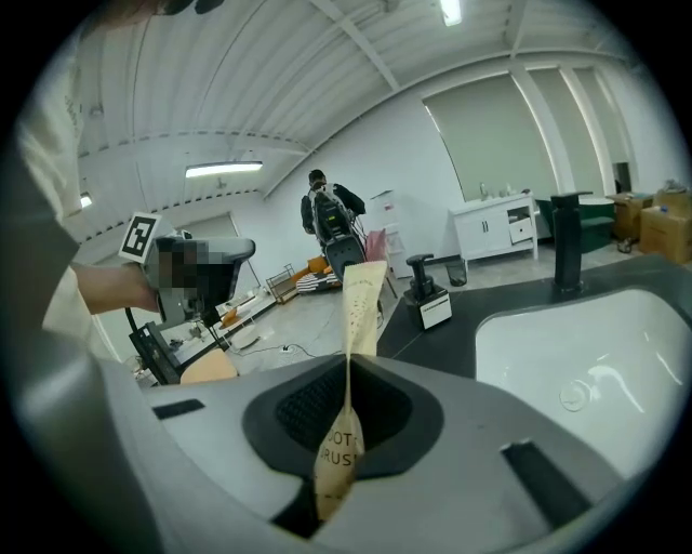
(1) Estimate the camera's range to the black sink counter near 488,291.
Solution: 0.31 meters
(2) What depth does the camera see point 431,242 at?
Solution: 2.39 meters
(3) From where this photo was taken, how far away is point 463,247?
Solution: 1.76 meters
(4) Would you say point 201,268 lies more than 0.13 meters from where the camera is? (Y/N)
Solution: Y
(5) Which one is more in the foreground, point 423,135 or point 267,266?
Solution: point 423,135
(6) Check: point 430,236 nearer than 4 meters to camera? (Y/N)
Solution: Y
